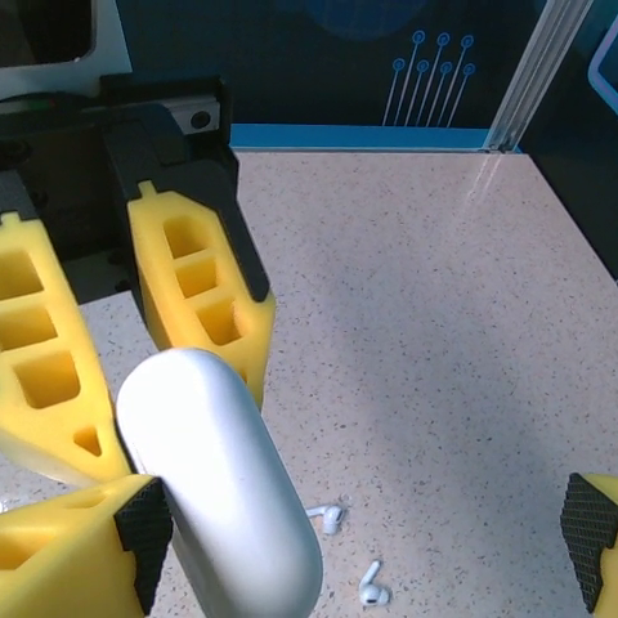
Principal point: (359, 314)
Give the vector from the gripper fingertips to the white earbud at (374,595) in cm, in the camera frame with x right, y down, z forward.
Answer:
(0.9, 17.3, 27.6)
